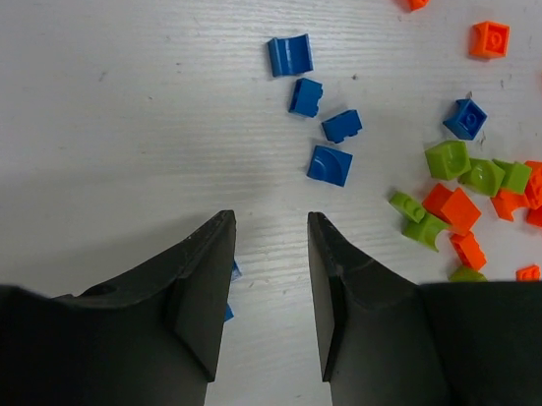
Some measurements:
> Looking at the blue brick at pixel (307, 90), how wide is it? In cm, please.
1.2 centimetres
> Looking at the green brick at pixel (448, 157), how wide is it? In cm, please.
2.0 centimetres
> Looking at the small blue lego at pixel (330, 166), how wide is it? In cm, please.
1.9 centimetres
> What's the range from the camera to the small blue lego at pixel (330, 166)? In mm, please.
181 millimetres
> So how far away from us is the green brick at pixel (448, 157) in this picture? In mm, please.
198 millimetres
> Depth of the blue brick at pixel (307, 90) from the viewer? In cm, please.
17.0 centimetres
